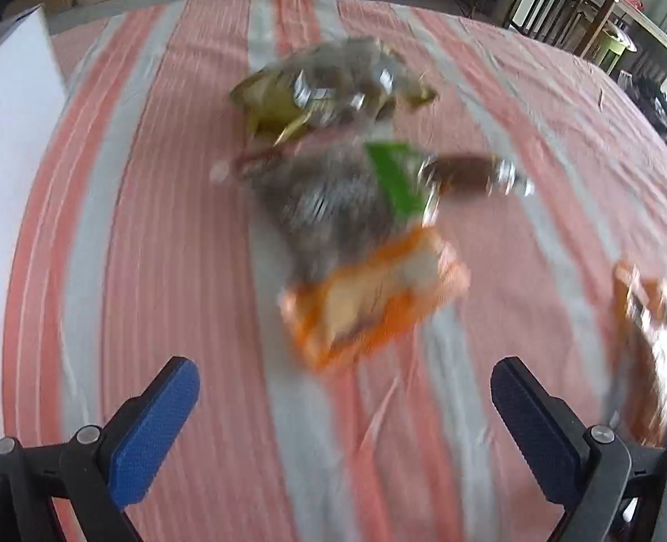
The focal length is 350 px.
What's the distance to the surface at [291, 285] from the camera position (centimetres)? 17.1 cm
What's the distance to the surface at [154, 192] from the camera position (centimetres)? 19.1 cm
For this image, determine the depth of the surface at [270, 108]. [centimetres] 18.2 cm
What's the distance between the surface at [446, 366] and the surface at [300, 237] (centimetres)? 10.1 cm
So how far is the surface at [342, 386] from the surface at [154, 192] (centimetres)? 15.8 cm
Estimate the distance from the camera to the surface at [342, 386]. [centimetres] 15.9 cm
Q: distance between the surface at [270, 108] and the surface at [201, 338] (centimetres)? 13.1 cm
